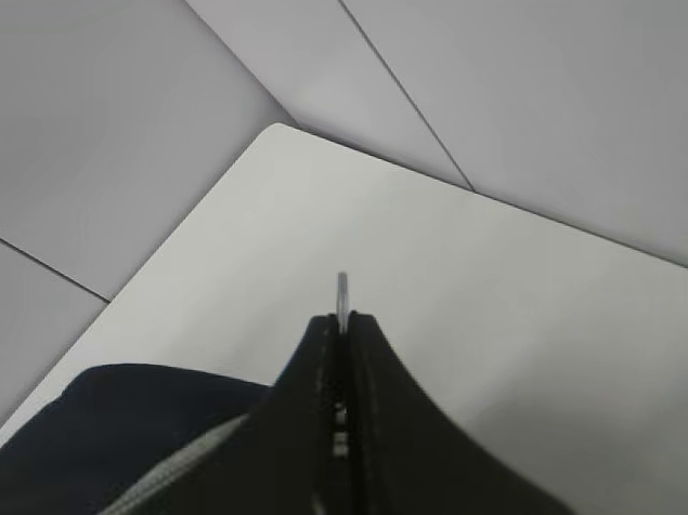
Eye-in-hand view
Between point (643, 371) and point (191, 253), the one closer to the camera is point (643, 371).
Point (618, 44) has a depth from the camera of 19 centimetres.
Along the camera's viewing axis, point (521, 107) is 27 centimetres out.
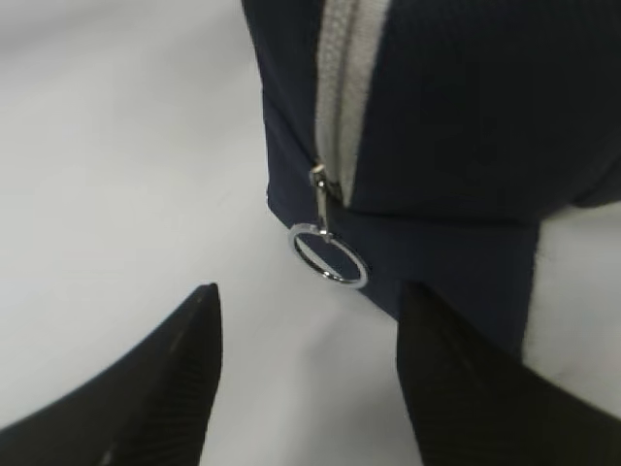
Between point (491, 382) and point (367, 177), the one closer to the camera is point (491, 382).
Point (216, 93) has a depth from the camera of 34 centimetres.
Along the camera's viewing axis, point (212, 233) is 26 centimetres out.
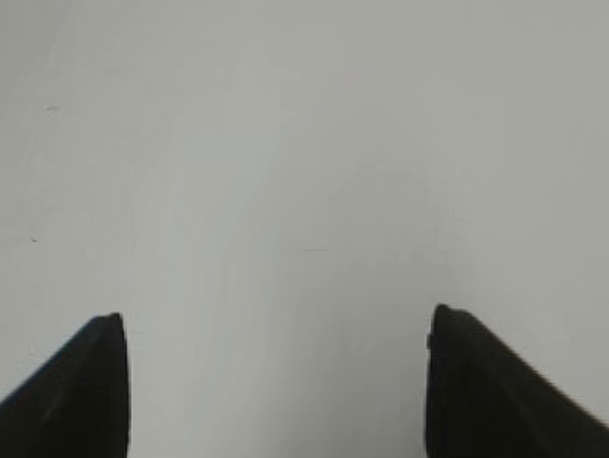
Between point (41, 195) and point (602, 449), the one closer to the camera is point (602, 449).
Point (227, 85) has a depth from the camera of 46 centimetres.
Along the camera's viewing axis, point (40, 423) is 9 centimetres out.
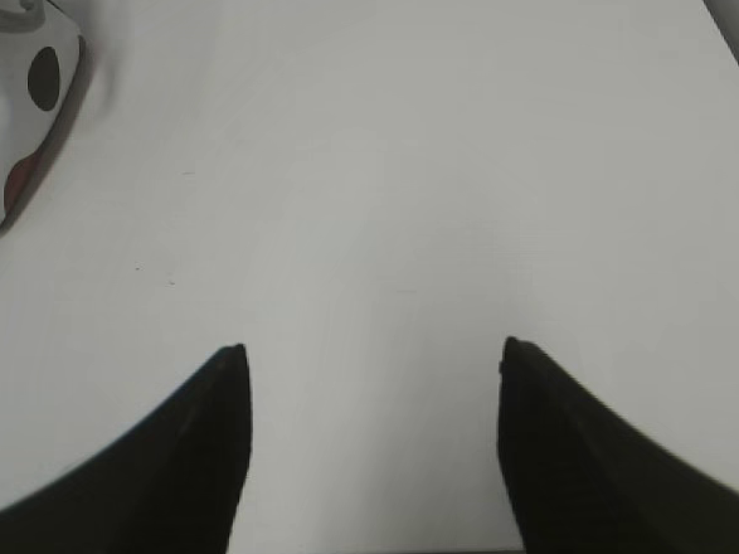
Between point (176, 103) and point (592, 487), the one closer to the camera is point (592, 487).
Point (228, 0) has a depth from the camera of 58 centimetres.
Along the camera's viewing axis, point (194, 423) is 9 centimetres out.
